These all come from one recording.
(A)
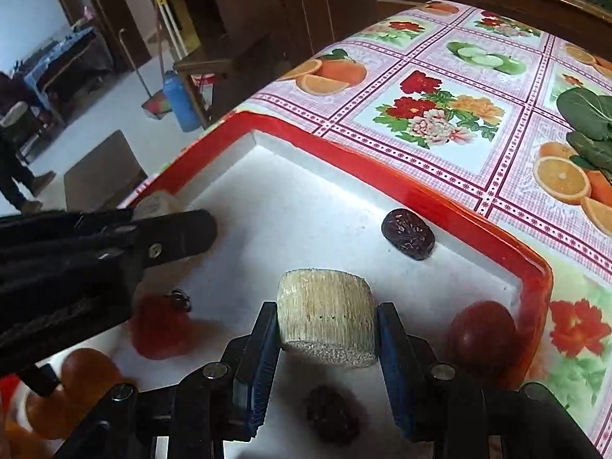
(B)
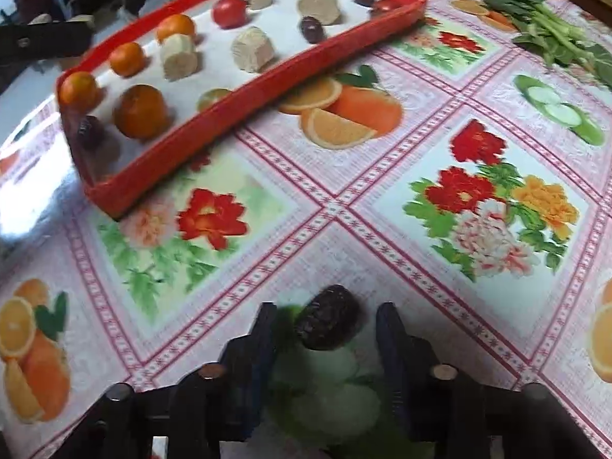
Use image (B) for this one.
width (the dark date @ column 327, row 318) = 3 cm.
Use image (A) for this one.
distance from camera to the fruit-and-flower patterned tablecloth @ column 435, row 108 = 22 cm.
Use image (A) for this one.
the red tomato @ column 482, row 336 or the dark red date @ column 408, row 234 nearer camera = The red tomato.
